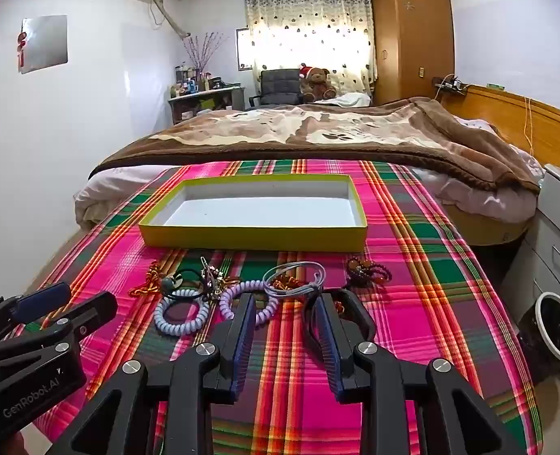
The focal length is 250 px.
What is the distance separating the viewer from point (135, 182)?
668 millimetres

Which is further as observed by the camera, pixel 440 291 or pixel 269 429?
pixel 440 291

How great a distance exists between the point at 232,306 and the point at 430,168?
63.9 centimetres

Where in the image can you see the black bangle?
(360, 316)

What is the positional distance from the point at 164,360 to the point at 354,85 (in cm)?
284.7

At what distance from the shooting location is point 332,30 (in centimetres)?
202.3

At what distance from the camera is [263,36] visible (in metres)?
2.155

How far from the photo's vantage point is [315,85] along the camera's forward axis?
7.554ft

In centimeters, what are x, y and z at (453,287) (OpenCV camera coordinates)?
(18.0, 6.0, 20.7)

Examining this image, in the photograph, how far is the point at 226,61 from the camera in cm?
233.1

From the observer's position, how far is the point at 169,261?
10.70 inches

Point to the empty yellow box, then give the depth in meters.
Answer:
[253,232], 0.264 meters

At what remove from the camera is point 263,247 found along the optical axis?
0.902 feet

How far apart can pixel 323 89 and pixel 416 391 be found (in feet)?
8.984

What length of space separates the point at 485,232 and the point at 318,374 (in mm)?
808

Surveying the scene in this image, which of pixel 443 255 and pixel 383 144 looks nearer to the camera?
pixel 443 255

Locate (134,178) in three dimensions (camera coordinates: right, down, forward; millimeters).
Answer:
(-454, -158, 676)

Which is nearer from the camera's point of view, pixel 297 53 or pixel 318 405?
pixel 318 405

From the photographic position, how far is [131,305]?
0.705ft
